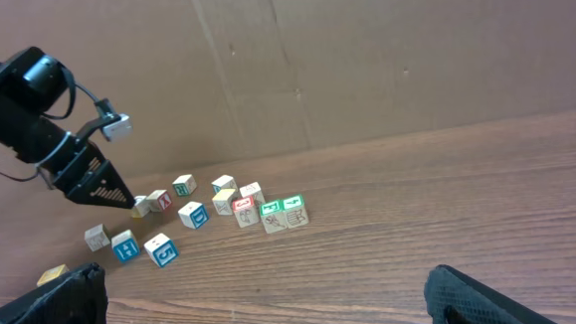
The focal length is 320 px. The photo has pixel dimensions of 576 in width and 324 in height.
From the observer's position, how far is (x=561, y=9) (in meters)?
0.46

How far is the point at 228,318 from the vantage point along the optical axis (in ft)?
1.08

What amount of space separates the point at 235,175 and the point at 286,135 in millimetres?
131

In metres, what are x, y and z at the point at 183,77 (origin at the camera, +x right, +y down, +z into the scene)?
(-0.217, -0.177, 0.659)

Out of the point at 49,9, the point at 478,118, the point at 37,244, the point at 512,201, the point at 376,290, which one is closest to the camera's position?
the point at 376,290

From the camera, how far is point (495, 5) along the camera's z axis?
47.7 centimetres

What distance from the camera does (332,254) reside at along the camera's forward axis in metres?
0.37

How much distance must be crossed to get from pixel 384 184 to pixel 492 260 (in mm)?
183

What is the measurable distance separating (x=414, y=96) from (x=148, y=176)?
626 millimetres

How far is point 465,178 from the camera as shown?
43.1 cm

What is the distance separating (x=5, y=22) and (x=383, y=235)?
3.084 feet

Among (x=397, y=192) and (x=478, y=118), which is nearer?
(x=397, y=192)

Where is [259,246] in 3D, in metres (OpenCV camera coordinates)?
(-0.038, 0.111, 0.419)

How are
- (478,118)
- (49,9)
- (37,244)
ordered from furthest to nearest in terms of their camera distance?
(49,9), (37,244), (478,118)

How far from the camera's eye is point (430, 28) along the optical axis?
510 mm

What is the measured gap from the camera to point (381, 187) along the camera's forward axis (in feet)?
1.53

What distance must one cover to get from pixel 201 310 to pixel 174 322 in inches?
1.23

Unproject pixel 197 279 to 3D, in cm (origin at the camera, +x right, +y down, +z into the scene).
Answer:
(-11.2, 14.6, 39.4)

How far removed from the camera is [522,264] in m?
0.29

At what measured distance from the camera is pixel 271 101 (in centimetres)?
63.5

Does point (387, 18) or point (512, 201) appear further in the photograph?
point (387, 18)

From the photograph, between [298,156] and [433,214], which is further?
[298,156]

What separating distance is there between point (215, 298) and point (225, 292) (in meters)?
0.01
